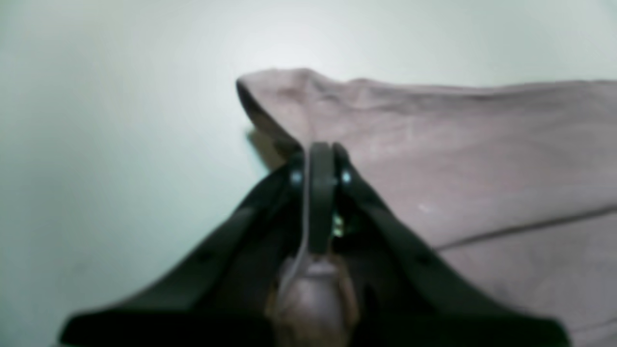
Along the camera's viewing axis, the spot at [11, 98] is five inches out.
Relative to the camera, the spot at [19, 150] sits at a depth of five inches.
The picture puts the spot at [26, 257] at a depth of five inches.
